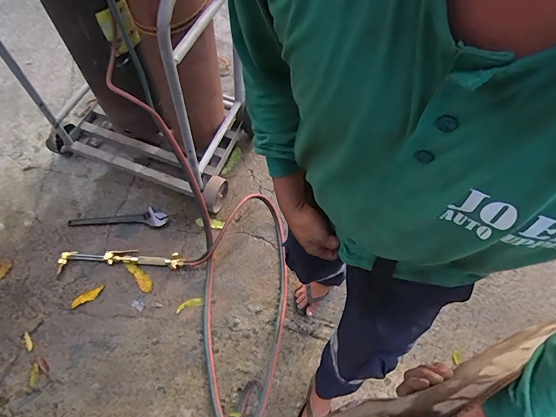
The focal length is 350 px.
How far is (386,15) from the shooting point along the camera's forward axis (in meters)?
0.20

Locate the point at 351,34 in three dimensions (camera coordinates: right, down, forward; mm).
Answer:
(46, -107, 219)

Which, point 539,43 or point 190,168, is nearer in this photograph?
point 539,43

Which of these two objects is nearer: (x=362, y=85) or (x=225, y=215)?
(x=362, y=85)

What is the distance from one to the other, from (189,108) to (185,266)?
0.61m

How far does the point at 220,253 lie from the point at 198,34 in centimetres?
80.9

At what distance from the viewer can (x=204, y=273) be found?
1.40 m

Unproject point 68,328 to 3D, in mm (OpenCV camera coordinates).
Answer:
(-791, 453, 1340)

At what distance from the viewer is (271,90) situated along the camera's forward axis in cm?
45.3

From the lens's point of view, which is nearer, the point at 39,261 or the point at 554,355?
the point at 554,355

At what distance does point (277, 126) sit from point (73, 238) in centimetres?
134.8

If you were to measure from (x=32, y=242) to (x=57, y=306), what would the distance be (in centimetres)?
32.6

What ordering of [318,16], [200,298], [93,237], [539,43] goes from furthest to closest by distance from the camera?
[93,237] > [200,298] > [318,16] > [539,43]

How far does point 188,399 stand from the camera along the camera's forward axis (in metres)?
1.21

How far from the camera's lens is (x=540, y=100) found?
17.6 cm

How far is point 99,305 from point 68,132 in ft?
2.68

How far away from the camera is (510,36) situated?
6.52 inches

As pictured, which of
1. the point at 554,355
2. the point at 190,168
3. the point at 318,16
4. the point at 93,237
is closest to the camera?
the point at 318,16

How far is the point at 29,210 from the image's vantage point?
1608 millimetres

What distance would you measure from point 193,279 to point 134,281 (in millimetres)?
232

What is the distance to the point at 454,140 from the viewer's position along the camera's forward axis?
0.22 meters

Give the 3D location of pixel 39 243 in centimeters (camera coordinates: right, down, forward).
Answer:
(-101.1, 14.8, 150.0)

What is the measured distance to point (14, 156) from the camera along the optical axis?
1.79 metres
